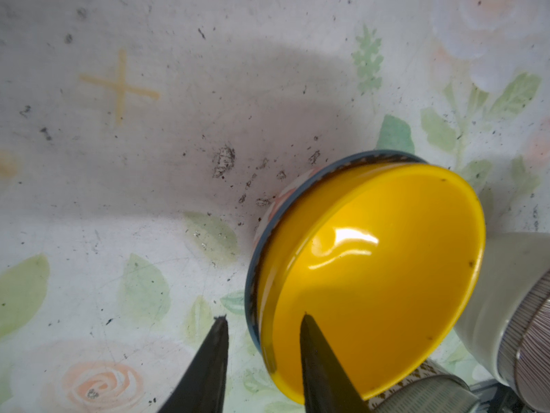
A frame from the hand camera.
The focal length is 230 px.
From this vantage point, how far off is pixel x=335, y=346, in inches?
Roughly 5.1 in.

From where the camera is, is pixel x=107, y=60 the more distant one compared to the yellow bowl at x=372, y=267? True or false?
False

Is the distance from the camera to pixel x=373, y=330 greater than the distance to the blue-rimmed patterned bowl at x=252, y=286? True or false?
True

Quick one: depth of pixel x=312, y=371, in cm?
Maybe 7.9 cm.

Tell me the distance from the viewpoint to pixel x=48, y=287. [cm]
Approximately 12.4 cm.

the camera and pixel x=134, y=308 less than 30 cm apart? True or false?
True

